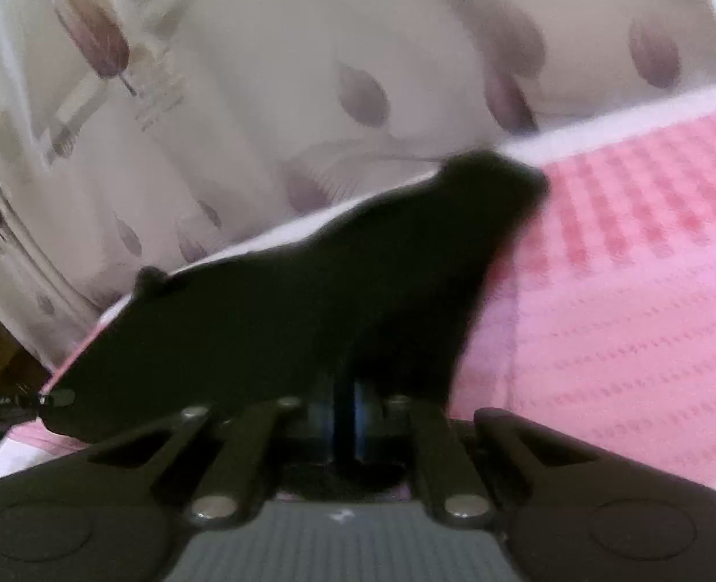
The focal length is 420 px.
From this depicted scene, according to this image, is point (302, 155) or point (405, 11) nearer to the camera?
point (405, 11)

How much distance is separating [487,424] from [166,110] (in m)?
0.53

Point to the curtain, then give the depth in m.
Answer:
(289,38), 0.404 m

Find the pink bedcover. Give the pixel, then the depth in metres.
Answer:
(634,326), 0.170 metres

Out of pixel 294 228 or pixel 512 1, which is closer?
pixel 512 1

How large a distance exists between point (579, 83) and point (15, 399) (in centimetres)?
61.5

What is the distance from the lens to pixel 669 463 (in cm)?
11.5

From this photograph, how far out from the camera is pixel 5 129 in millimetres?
535

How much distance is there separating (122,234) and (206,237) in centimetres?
20.3

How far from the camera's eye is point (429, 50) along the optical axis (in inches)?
14.82

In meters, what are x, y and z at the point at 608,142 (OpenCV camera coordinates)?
(0.216, -0.125, 0.305)

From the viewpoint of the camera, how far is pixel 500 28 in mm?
313

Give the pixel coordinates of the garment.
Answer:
(318, 309)

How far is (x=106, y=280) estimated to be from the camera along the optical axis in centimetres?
76.7

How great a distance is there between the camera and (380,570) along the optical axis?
0.147 ft

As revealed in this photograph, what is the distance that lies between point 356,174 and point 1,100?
66.7cm

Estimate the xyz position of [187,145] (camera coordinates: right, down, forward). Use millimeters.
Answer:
(-222, -190, 504)

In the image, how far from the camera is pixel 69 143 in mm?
576

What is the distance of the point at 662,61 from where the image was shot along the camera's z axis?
29.6 centimetres

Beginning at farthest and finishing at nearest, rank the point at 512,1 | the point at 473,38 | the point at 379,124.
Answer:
the point at 379,124
the point at 473,38
the point at 512,1
